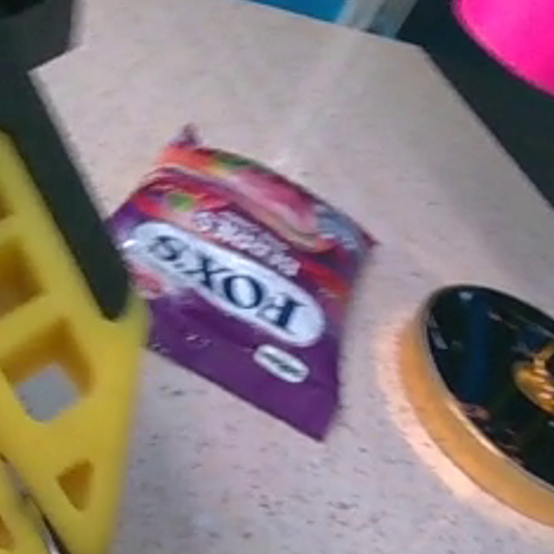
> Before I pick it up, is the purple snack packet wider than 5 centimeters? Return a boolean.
True
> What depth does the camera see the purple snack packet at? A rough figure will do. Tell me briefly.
From where the picture was taken, the purple snack packet is about 43 centimeters away.
